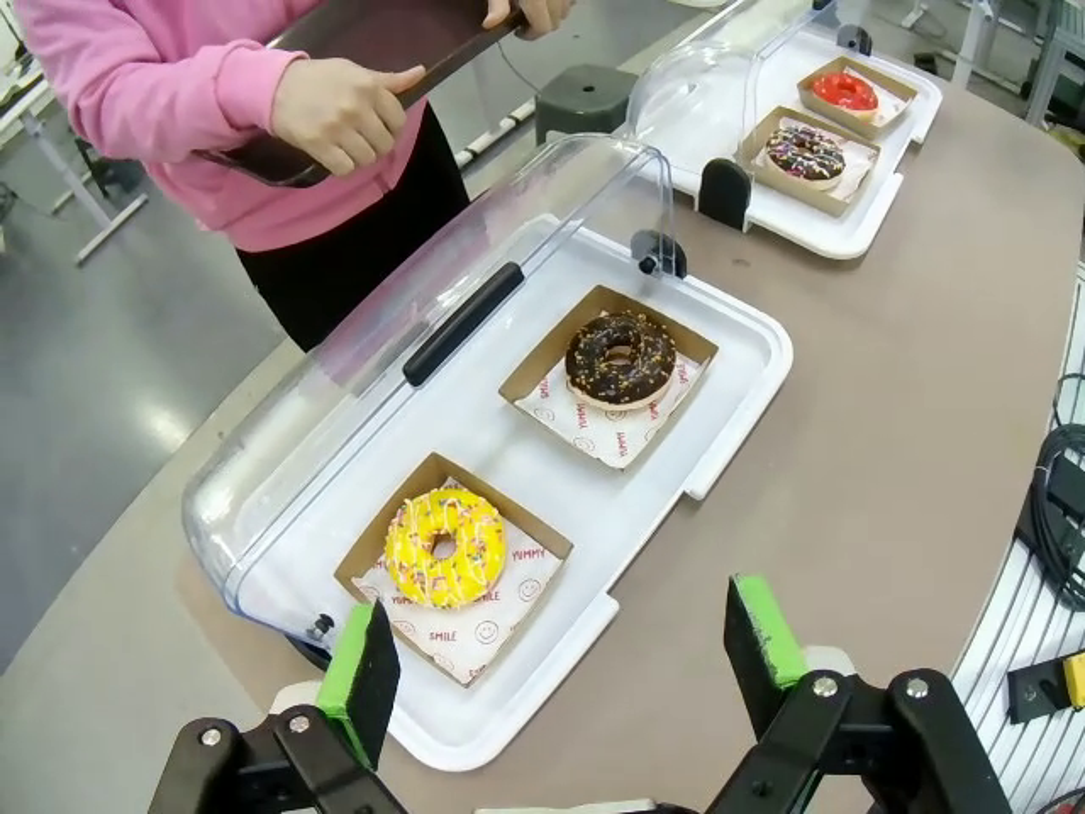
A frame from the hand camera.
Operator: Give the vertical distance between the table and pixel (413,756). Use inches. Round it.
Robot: 0 inches
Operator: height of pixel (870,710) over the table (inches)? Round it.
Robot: 14 inches
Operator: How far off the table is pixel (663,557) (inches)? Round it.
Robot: 0 inches
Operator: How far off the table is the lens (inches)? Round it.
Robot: 18 inches
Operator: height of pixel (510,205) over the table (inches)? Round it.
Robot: 7 inches
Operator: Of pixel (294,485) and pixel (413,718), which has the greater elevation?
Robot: pixel (294,485)
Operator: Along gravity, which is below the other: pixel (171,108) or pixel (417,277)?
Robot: pixel (417,277)
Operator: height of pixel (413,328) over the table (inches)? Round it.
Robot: 7 inches
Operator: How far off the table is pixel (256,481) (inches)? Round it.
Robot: 7 inches
